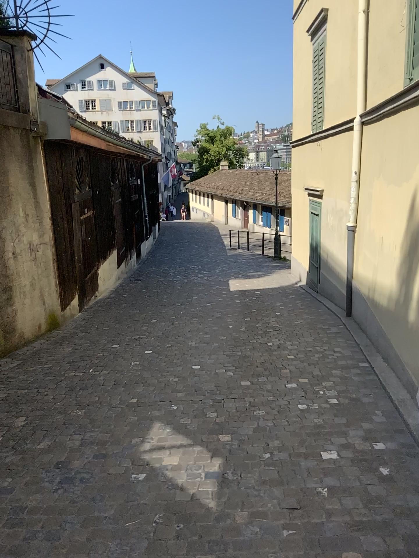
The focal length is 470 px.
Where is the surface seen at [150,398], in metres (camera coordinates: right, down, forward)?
(-0.52, 1.06, 4.07)

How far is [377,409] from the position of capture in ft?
11.6

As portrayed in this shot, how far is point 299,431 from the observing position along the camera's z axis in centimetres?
325

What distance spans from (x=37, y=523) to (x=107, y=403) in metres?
1.65

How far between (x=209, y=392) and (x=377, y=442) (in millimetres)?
1576

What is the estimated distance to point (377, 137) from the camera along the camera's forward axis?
488cm

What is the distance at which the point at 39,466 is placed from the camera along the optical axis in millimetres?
2992

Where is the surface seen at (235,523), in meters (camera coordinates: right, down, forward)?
(0.12, 1.21, 2.29)

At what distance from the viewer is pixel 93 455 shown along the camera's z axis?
3.07 metres

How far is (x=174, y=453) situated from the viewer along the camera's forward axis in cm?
303

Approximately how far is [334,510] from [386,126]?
3.64 metres

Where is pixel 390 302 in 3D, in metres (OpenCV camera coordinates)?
(1.74, 0.25, 4.49)

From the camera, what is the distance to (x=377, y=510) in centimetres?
234

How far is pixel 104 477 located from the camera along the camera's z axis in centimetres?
279

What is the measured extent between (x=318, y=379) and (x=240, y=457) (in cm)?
161

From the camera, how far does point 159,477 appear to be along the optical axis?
9.03 ft
